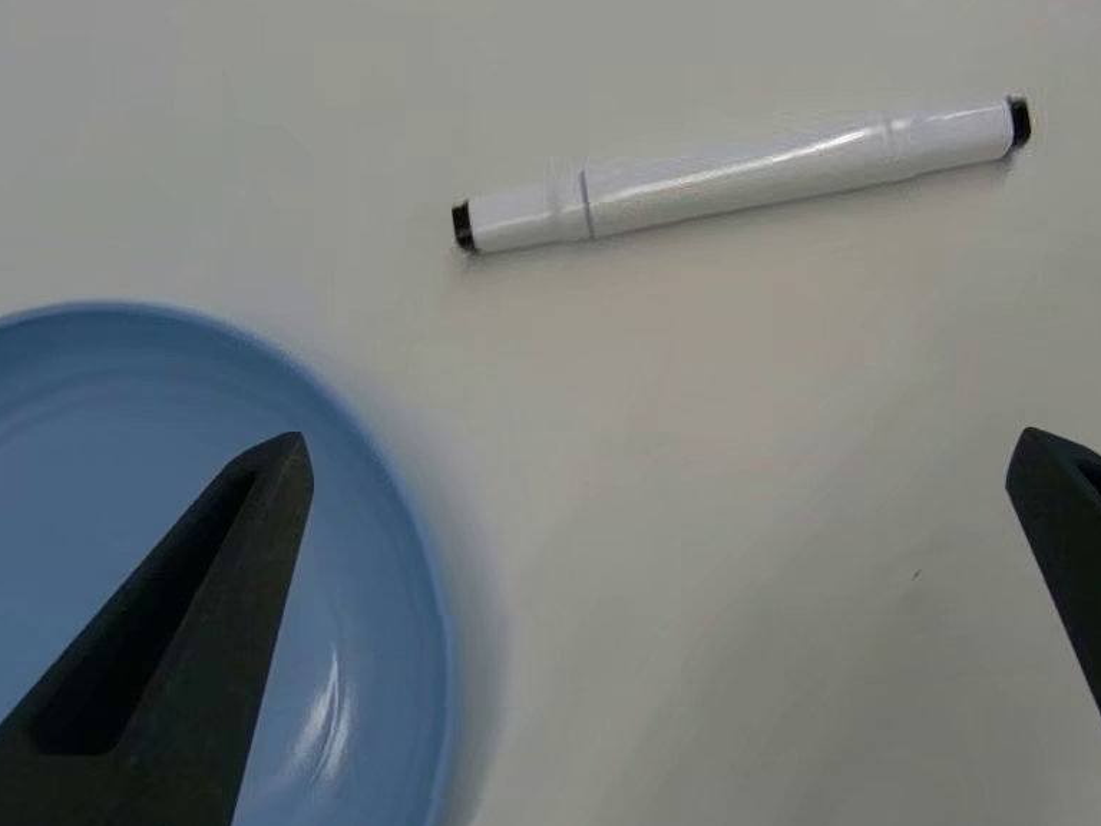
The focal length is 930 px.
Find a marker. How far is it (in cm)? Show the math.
Location: (872, 149)
Edges: (455, 228), (1029, 121)
Size in pixels = sqrt((1029 - 455)^2 + (228 - 121)^2) = 584 px
Actual size: about 14.9 cm
Distance from the camera = focal length * actual size / size in pixels = 930 * 14.9 / 584 = 23.7 cm
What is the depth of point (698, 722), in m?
0.241
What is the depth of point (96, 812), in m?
0.066
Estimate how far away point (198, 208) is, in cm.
27.0
